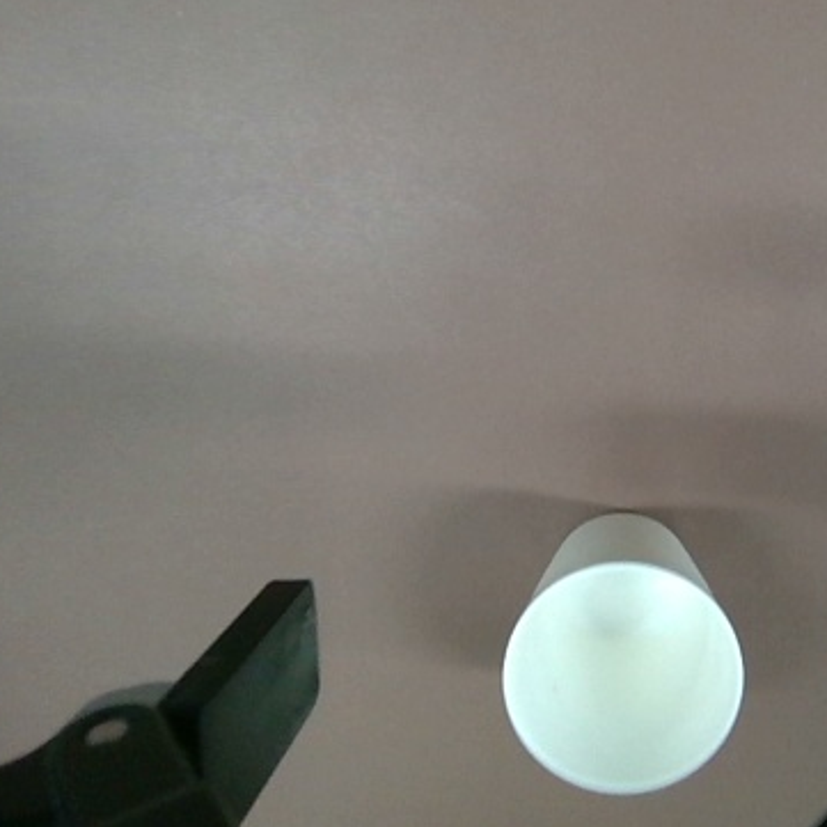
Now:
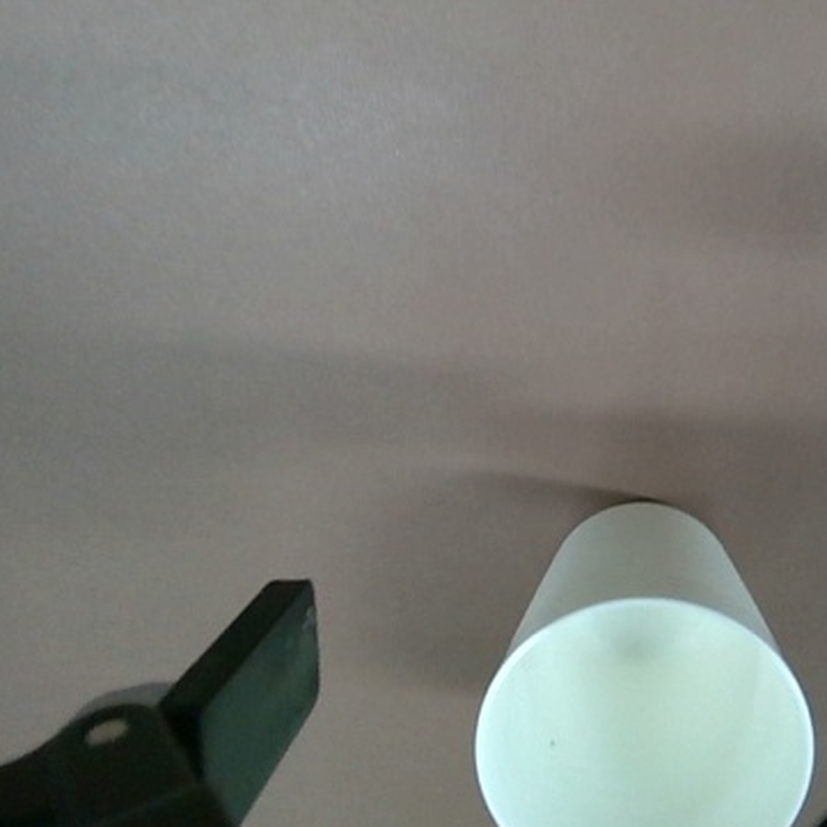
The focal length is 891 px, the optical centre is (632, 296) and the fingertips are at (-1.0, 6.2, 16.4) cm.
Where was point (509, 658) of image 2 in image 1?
[525, 611]
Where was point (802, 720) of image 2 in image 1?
[736, 670]
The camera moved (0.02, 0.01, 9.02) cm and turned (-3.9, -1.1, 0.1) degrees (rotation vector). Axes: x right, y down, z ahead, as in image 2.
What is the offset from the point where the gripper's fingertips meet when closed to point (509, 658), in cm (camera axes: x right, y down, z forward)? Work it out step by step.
In image 1: (525, 611)
Lens distortion: small
With the camera's turn undone = (525, 611) rotated by (3.9, 1.1, -0.1) degrees = (545, 544)
Shift in y = 544 - 658 = -114 px
Pixels from centre = 544 - 296 = 248 px
Depth = (focal length * move down - pixels from centre * move ahead) / shift = (891 * 0.01 - 248 * 9.02) / (-114) = (8.91 - 2236.96) / (-114) = -2228.05 / (-114) = 19.5 cm
Right of the camera = (x - centre x) * depth / focal length = (509 - 632) * 19.5 / 891 = -2.7 cm
Down from the camera = (y - centre y) * depth / focal length = (658 - 296) * 19.5 / 891 = 7.9 cm
Offset = (right, down, depth) - fingertips = (-2.7, 7.9, 19.5) - (-1.0, 6.2, 16.4) = (-1.7, 1.7, 3.1) cm
Is that point where the fingertips would close? no
